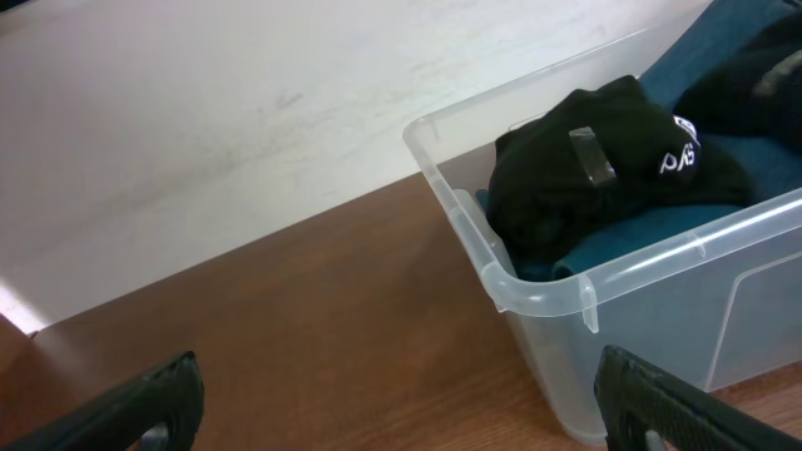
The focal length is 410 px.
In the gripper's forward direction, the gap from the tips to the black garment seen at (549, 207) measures 140 mm.
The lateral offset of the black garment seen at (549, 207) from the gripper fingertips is 83 mm right.
